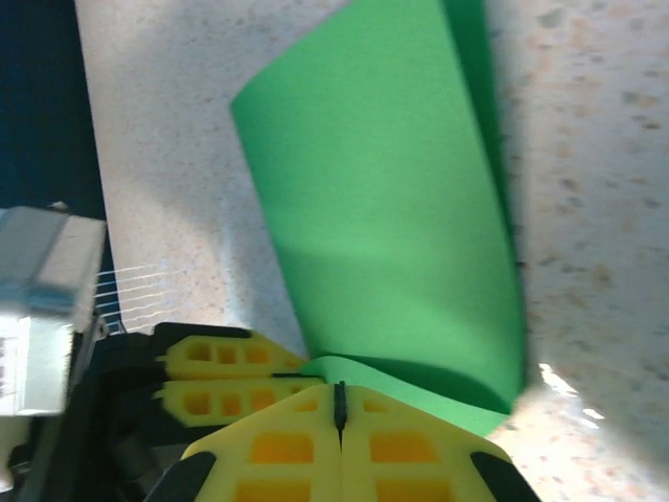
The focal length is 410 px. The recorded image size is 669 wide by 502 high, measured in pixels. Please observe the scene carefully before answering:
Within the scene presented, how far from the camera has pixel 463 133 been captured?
0.097 metres

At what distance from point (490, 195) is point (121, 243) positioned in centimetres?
55.1

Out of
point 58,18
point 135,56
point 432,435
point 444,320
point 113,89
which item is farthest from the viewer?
point 58,18

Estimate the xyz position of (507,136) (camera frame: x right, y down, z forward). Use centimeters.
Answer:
(3.9, -2.7, 9.2)

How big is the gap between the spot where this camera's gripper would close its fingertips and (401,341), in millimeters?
42

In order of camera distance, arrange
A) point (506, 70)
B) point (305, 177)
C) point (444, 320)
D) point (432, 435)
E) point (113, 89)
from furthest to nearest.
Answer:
point (113, 89) → point (305, 177) → point (444, 320) → point (506, 70) → point (432, 435)

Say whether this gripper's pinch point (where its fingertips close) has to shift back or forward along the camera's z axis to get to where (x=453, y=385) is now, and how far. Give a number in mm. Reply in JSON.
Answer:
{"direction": "forward", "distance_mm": 22}

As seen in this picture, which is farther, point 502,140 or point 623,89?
point 502,140

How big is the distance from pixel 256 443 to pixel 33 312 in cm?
6.7

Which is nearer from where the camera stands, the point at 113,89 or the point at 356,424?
the point at 356,424

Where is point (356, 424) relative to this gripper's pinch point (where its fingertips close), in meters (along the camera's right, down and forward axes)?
(0.002, -0.005, -0.022)

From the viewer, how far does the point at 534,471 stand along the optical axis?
0.328ft

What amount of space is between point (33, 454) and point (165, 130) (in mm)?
239

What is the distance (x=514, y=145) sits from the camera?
91 millimetres

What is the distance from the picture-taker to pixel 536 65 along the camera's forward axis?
0.277 ft

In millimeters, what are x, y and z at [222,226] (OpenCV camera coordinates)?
(-67, -17, 240)

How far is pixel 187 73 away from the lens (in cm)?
24.8

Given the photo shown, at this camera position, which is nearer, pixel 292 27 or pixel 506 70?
pixel 506 70

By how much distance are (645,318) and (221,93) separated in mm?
205

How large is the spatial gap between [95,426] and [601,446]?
0.466 ft

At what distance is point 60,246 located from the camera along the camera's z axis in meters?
0.107

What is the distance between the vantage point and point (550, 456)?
0.096 meters

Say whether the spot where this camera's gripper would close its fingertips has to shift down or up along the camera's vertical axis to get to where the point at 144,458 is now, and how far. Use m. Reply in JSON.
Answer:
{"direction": "down", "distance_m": 0.031}

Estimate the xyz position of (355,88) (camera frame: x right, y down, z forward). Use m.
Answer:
(0.006, -0.048, 0.118)

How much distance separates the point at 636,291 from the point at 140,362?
0.150 m

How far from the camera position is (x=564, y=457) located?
9.3cm

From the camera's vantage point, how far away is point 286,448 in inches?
2.80
